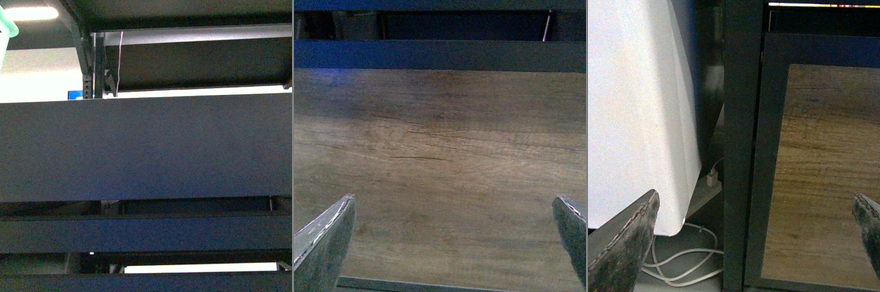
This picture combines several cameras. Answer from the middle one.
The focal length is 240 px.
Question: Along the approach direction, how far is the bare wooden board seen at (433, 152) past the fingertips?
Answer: About 8.2 inches, forward only.

